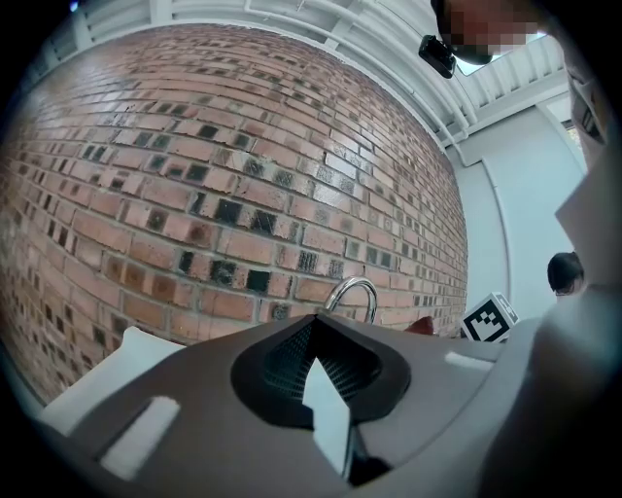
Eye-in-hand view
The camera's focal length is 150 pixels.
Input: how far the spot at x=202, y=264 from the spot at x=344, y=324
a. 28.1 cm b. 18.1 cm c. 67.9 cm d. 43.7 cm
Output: a. 28.1 cm
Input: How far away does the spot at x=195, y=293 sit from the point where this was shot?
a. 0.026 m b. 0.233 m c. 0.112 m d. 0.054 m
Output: b. 0.233 m
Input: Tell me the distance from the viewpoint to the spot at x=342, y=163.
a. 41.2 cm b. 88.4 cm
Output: a. 41.2 cm
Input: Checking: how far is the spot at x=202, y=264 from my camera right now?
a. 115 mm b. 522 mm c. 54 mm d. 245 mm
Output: d. 245 mm
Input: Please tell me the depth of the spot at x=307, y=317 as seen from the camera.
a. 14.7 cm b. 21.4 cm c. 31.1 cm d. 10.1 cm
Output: d. 10.1 cm
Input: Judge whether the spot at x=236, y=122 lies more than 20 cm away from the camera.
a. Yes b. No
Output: a. Yes
